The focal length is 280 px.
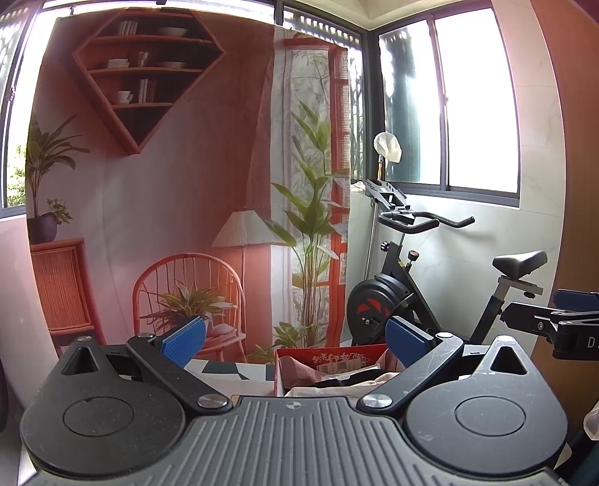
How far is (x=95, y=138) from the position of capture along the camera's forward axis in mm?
631

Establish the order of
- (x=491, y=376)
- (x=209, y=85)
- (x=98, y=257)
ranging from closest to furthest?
(x=491, y=376)
(x=98, y=257)
(x=209, y=85)

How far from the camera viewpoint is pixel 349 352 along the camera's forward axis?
67.7cm

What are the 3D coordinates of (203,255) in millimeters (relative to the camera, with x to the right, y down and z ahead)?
(-306, 10, 903)

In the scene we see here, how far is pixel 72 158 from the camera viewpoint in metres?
0.603

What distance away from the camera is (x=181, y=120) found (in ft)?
2.499

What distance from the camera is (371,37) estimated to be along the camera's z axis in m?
1.596

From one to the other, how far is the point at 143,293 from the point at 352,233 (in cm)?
123.5

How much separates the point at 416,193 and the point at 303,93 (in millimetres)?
974

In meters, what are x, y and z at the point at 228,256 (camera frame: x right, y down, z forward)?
(-0.230, 0.012, 0.952)

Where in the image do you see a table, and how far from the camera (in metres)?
(225,368), 0.775 metres

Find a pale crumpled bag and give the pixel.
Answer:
(593,421)

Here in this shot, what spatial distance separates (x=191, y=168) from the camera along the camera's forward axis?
81.8cm

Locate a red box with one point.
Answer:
(331, 361)

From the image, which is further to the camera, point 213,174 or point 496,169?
point 496,169

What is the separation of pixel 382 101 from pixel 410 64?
1.188 ft

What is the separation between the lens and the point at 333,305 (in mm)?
1255

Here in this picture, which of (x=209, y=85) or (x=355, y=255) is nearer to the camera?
(x=209, y=85)

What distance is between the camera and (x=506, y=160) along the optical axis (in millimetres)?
1095

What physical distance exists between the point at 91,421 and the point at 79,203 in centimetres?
86.9
